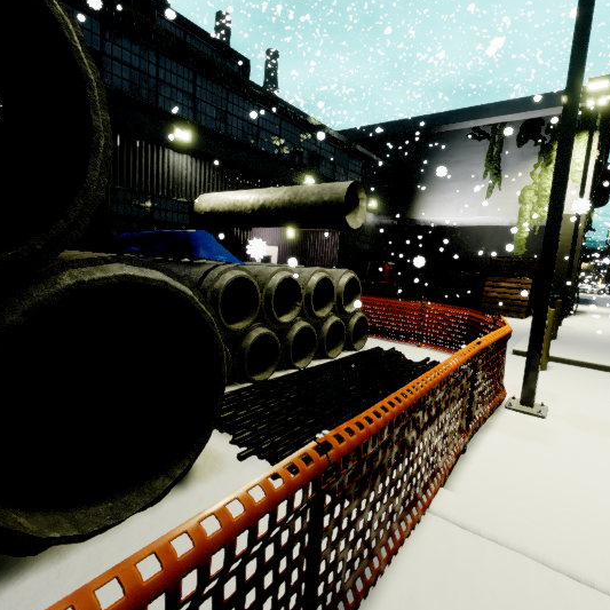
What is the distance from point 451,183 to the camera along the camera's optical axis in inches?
848

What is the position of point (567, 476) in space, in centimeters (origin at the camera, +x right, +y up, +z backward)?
(266, -174, -371)

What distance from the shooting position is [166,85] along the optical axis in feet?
33.4

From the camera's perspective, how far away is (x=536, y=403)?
5.67 metres

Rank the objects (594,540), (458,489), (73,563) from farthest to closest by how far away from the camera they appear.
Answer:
(458,489)
(594,540)
(73,563)

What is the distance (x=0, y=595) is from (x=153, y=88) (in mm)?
11086

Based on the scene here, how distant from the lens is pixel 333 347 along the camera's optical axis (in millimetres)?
8003

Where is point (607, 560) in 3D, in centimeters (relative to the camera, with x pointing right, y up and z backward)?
(198, -167, -240)

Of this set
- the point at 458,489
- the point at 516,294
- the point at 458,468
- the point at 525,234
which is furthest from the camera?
the point at 525,234

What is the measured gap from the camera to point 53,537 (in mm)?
2316

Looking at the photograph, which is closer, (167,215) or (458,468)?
(458,468)

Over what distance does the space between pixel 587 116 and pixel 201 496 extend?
2251 centimetres

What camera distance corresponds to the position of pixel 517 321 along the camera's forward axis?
16.0 m

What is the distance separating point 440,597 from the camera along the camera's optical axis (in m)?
2.08

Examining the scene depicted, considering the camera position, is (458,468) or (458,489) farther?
(458,468)

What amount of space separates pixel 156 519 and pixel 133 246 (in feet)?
19.7

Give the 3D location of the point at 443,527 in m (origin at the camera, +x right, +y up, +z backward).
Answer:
(1.00, -1.61, -2.64)

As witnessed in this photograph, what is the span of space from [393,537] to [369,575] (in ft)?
0.89

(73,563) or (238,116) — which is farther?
(238,116)

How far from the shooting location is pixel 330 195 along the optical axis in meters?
8.33

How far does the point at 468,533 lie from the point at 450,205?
2176 cm

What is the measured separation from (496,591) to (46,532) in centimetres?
278

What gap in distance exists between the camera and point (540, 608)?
2042 millimetres
